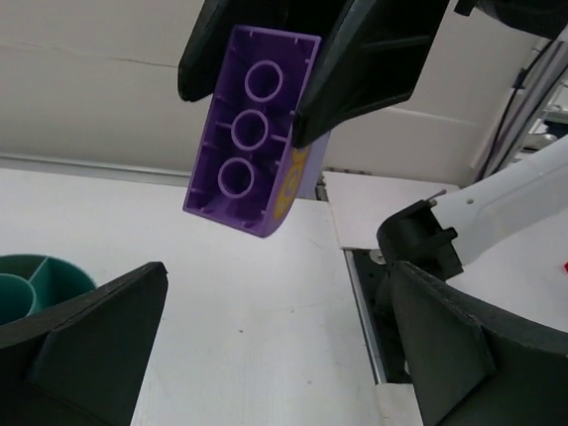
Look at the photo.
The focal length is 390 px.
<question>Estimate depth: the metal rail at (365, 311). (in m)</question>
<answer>0.48 m</answer>
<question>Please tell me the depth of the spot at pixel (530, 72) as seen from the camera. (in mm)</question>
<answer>614 mm</answer>
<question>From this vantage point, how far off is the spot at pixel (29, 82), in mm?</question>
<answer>566 mm</answer>
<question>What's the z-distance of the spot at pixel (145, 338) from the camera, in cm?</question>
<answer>13 cm</answer>
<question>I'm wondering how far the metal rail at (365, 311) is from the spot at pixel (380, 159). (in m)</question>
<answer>0.33 m</answer>
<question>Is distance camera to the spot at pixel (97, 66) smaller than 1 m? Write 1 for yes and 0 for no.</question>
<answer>1</answer>
